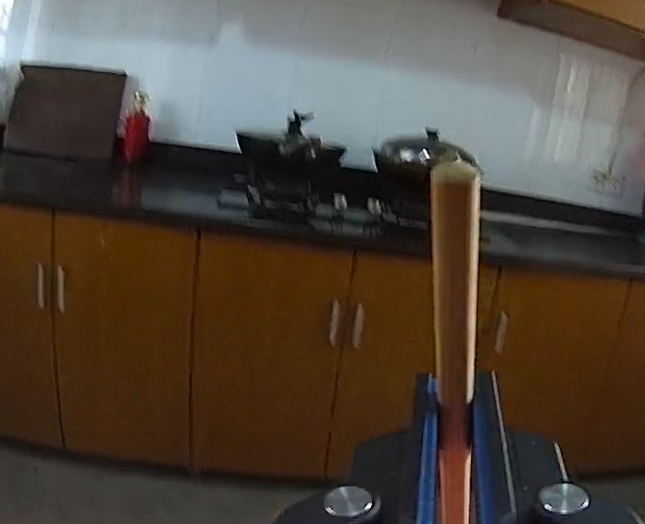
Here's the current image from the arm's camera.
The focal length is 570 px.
<question>Measure how much further back the point at (611,230) is relative to the point at (90,68). (in m) Reply in plain English.</question>
<answer>It's 0.28 metres deeper.</answer>
<question>how far away is the point at (352,381) from the camera in this shot
(in m) Reply in plain English.</question>
<answer>1.47 metres, roughly.</answer>
<question>Give me the direct distance from the point at (31,454) to the point at (208,375). (in m) Reply in plain English.</question>
<answer>About 0.66 metres apart.</answer>
<question>distance from the point at (39,437) to the point at (611,230)? (in m) Reply in plain English.</question>
<answer>The distance is about 2.12 metres.</answer>
<question>What's the camera depth reading for the point at (31,454)? (in m) Reply in plain English.</question>
<answer>1.48 metres or so.</answer>
